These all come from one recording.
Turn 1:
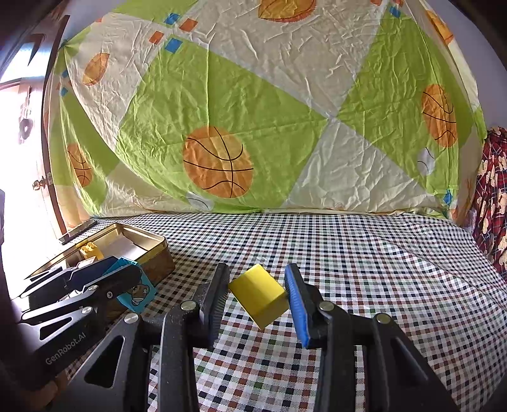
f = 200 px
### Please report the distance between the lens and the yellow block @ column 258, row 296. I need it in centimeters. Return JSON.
{"result_cm": 10.3}

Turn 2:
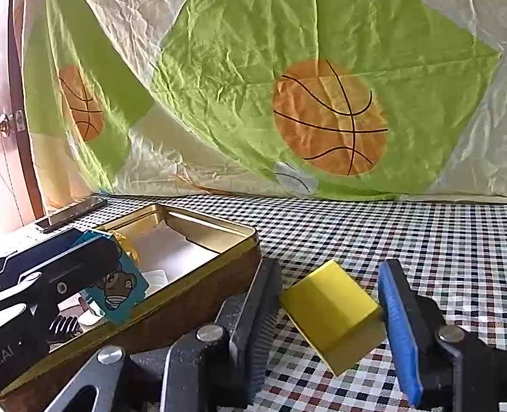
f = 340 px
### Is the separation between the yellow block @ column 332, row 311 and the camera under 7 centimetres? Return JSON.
{"result": false}

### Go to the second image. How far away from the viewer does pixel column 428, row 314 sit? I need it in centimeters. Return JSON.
{"result_cm": 8.3}

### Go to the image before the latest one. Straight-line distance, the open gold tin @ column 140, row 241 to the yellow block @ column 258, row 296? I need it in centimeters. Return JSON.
{"result_cm": 31.6}

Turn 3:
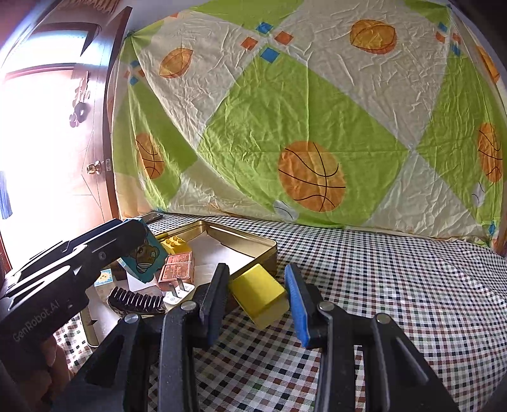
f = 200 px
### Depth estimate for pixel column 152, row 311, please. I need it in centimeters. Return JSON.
{"result_cm": 16.5}

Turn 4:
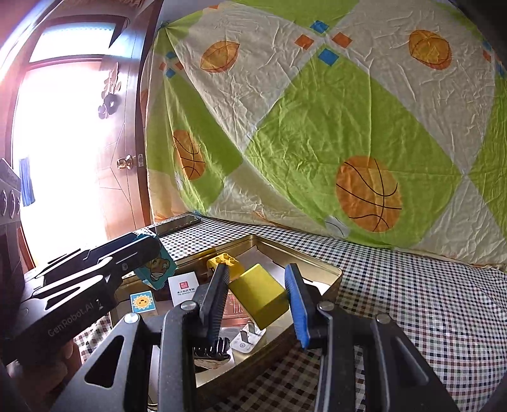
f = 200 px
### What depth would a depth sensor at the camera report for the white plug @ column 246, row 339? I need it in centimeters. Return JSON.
{"result_cm": 14.9}

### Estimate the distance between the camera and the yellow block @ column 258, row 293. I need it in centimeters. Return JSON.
{"result_cm": 10.4}

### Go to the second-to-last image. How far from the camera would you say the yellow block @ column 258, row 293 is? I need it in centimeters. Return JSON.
{"result_cm": 10.4}

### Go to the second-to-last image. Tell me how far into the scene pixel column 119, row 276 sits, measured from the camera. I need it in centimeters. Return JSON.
{"result_cm": 25.4}

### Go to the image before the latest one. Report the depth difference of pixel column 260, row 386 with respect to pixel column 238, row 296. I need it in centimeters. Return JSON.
{"result_cm": 2.1}

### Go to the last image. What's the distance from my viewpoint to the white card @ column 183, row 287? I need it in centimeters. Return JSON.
{"result_cm": 23.4}

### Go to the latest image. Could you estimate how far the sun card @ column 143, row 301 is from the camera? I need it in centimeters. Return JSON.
{"result_cm": 20.3}

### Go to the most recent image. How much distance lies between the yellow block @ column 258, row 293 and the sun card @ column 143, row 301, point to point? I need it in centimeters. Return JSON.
{"result_cm": 18.7}

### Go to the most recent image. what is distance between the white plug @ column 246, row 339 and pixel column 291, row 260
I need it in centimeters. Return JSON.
{"result_cm": 19.4}

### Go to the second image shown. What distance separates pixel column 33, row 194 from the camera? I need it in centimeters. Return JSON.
{"result_cm": 79.7}

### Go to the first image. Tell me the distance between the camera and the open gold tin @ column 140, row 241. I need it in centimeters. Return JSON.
{"result_cm": 32.6}

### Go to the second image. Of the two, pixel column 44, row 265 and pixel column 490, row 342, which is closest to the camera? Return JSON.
{"result": "pixel column 44, row 265"}

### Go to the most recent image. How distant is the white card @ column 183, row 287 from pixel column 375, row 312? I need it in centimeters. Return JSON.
{"result_cm": 27.7}

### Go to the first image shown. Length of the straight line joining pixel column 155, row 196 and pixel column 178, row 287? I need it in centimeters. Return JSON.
{"result_cm": 32.5}

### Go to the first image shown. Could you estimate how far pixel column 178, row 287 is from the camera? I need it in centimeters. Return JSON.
{"result_cm": 24.5}

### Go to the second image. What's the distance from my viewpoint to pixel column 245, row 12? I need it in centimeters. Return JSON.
{"result_cm": 42.5}

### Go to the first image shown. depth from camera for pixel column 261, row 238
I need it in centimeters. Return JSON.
{"result_cm": 35.5}

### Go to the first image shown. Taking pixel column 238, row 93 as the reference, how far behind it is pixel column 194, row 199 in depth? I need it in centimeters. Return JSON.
{"result_cm": 12.6}

